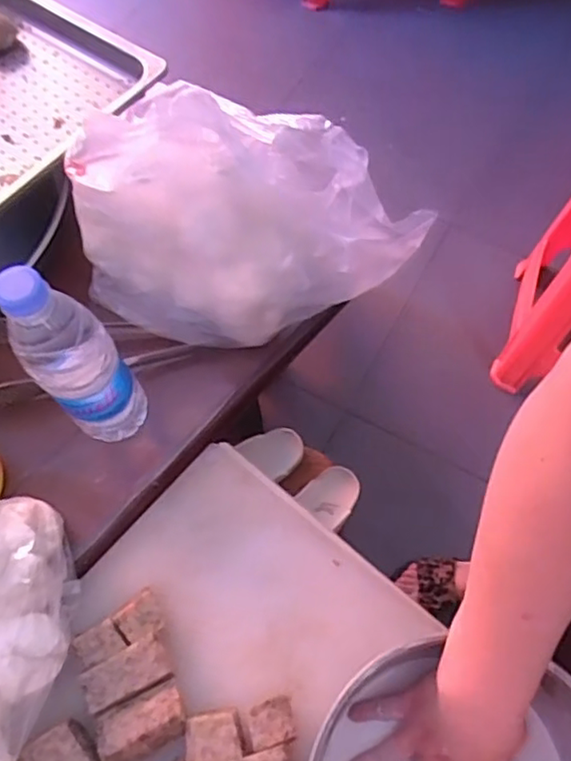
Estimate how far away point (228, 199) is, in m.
0.486
